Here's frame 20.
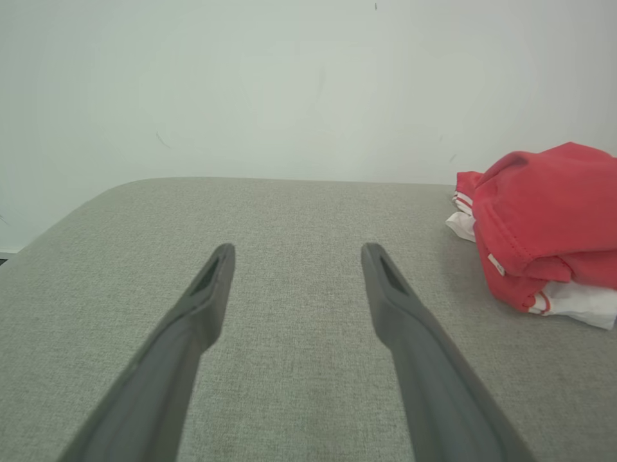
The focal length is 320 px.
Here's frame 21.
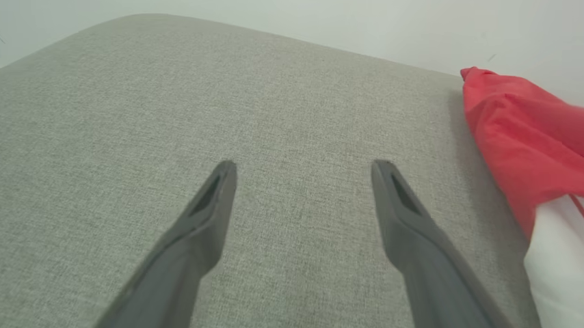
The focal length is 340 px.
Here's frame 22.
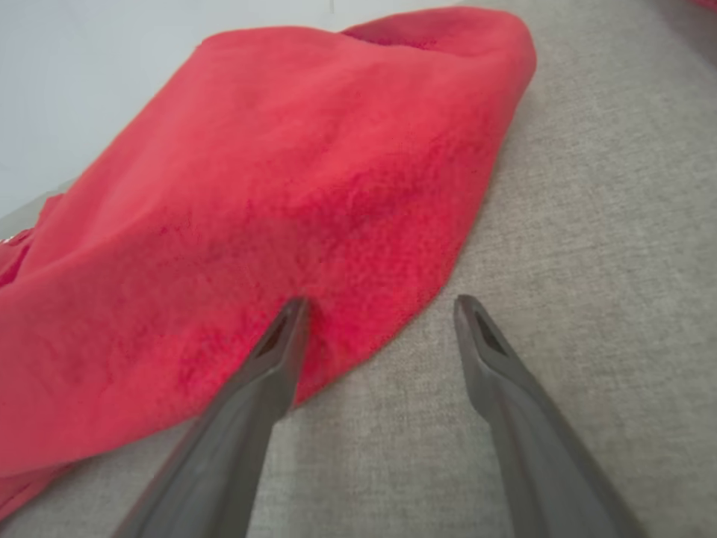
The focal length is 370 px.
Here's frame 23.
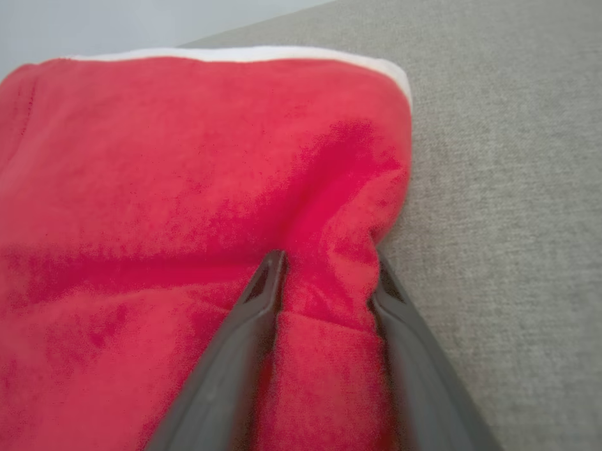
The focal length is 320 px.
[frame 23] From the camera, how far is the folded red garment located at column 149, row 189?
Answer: 11 centimeters.
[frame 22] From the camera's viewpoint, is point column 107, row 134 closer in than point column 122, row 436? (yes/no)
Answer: No.
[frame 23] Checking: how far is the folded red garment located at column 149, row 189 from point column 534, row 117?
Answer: 14 centimeters.
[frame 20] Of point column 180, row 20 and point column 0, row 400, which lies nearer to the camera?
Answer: Point column 0, row 400.
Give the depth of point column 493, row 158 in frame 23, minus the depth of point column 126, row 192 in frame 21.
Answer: -10 centimeters.
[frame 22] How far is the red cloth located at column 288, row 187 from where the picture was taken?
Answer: 11 centimeters.
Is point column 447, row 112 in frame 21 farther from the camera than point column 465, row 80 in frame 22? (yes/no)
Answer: Yes.
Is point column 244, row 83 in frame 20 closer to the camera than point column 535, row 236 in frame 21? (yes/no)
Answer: No.
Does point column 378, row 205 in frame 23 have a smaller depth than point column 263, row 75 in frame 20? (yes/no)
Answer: Yes.
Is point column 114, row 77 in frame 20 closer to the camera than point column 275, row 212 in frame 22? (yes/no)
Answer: No.
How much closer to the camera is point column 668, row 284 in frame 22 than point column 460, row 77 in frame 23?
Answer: 5 centimeters.
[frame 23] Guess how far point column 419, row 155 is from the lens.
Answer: 12 centimeters.
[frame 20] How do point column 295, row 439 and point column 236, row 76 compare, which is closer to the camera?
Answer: Point column 295, row 439.
